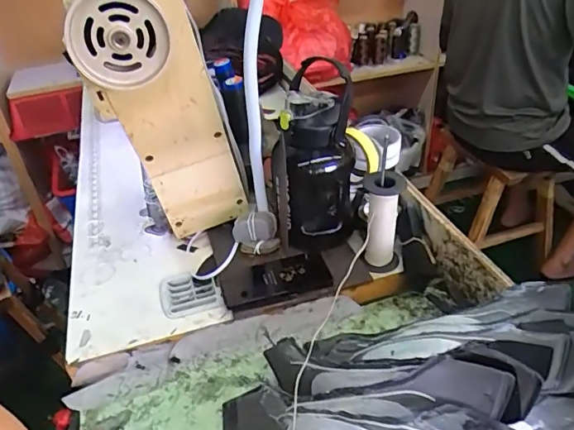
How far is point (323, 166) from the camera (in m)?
0.66
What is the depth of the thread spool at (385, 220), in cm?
68.7
